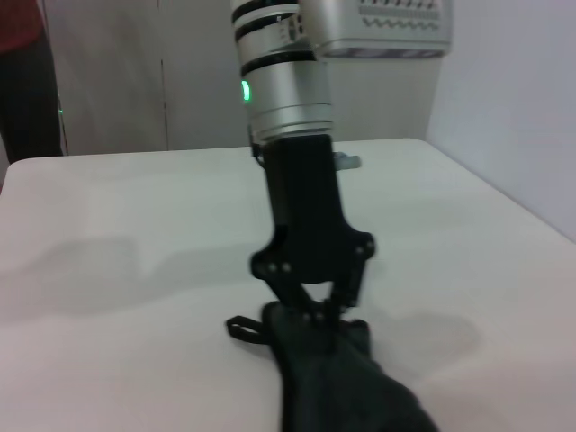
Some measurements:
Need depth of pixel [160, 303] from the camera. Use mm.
Around 455 mm.
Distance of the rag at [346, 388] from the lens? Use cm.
Somewhere near 30.5 cm.
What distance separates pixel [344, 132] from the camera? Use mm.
Roughly 1405 mm from the viewpoint.
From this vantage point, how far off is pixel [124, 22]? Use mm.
About 1737 mm from the camera.
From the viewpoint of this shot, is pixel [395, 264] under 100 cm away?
yes
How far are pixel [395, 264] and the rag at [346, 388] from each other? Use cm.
About 24.8 cm apart.
